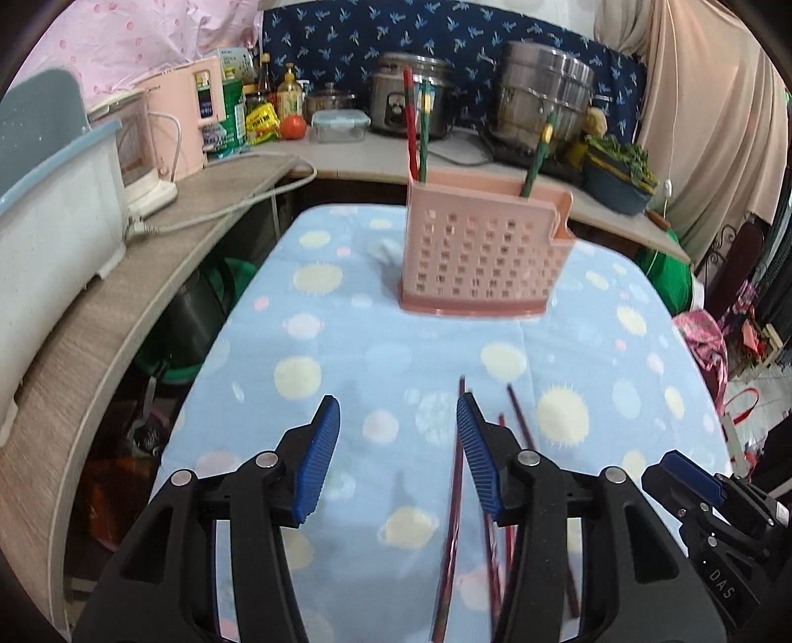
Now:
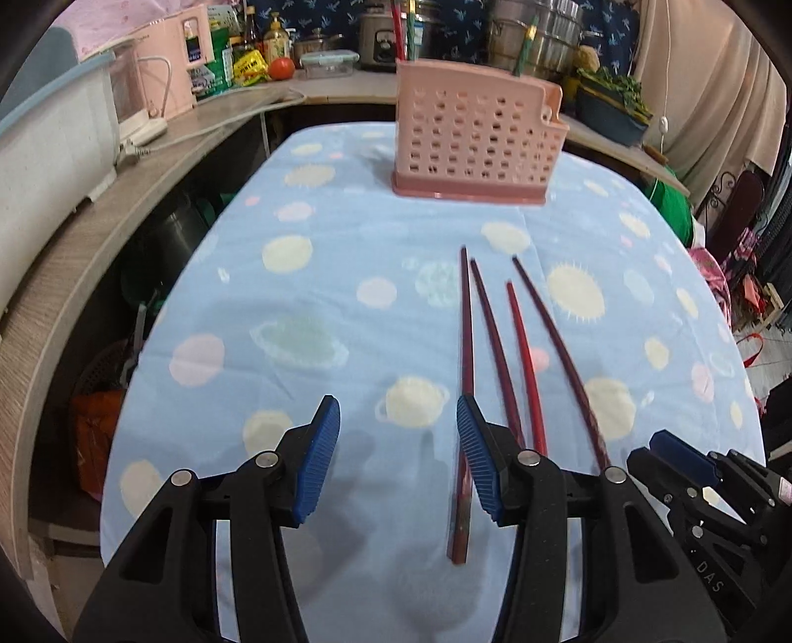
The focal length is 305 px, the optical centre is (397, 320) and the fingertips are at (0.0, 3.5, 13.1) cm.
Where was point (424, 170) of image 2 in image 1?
[430, 290]
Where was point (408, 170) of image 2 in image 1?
[414, 289]
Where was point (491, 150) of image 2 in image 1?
[497, 271]
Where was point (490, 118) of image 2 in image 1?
[498, 241]
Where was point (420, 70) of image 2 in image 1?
[431, 195]
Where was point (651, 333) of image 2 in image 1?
[631, 446]
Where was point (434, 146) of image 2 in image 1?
[441, 268]
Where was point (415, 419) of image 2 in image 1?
[408, 543]
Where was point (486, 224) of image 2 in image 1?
[485, 347]
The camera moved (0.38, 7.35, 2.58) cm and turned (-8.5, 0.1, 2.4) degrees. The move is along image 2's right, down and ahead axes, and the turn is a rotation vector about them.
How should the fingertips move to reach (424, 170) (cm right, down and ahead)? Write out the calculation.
Match in image 1: (430, 290)
Lens distortion: too large to triangulate
Depth ≈ 28.2 cm
Right of the camera ≈ 2.8 cm
Down from the camera ≈ -15.3 cm
Offset = (right, down, depth) − fingertips = (2.8, -15.3, 28.2) − (0.0, 3.5, 13.1) = (2.8, -18.8, 15.1) cm
Is that point where the fingertips would close? no
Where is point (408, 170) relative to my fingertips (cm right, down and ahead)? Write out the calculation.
Match in image 1: (414, 289)
Lens distortion: too large to triangulate
Depth ≈ 28.4 cm
Right of the camera ≈ 1.2 cm
Down from the camera ≈ -15.4 cm
Offset = (right, down, depth) − fingertips = (1.2, -15.4, 28.4) − (0.0, 3.5, 13.1) = (1.2, -18.9, 15.3) cm
Is that point where the fingertips would close? no
